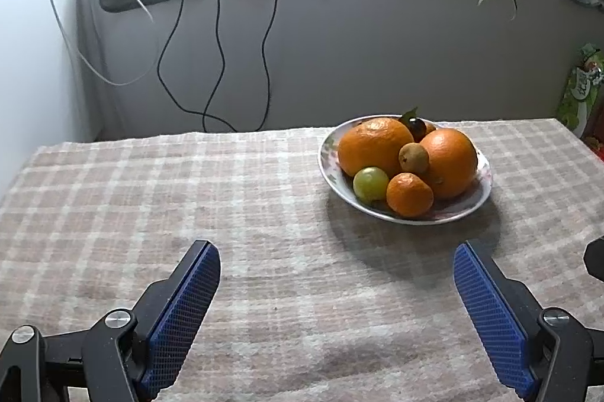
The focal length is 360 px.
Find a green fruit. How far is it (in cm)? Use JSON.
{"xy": [370, 184], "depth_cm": 30.8}
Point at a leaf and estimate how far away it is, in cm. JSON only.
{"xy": [416, 126], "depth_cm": 36.7}
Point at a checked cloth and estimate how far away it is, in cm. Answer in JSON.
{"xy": [254, 227], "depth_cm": 31.8}
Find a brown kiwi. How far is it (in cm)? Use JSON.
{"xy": [413, 158], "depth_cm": 30.5}
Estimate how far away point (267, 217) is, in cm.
32.9
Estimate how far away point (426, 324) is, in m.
0.240
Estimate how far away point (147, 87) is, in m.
0.648
